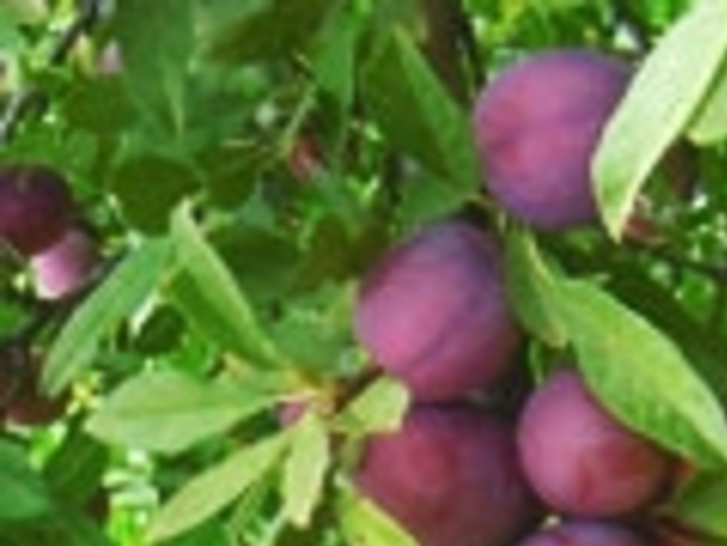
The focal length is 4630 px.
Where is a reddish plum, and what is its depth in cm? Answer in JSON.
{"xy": [449, 482], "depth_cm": 104.5}
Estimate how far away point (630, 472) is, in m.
1.039
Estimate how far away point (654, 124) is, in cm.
82.3
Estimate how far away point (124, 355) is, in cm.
140.4
